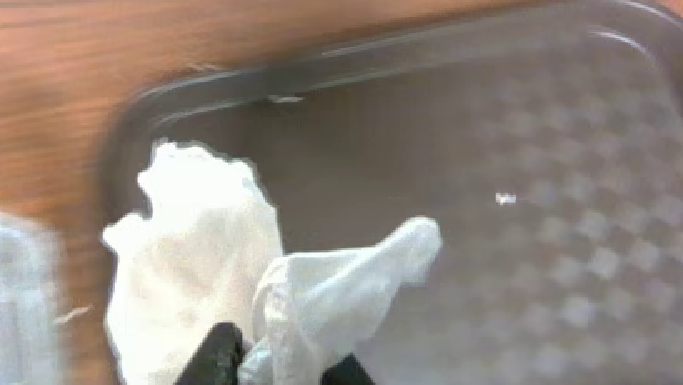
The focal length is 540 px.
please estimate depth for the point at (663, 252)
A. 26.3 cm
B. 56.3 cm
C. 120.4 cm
A
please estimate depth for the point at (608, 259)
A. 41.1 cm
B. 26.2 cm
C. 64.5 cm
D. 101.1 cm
B
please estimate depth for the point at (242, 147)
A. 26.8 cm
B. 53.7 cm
A
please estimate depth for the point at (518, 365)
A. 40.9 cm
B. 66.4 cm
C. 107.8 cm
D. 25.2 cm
D
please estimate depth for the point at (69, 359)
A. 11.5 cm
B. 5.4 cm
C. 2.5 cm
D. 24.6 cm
D
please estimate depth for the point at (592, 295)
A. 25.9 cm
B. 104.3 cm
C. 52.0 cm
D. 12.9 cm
A
